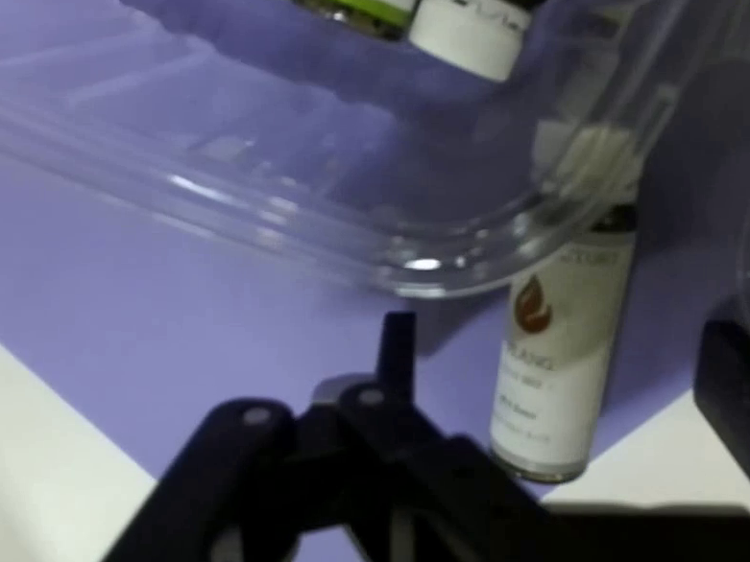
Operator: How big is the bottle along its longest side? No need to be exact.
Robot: 0.06 metres
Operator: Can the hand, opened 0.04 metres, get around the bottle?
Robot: yes
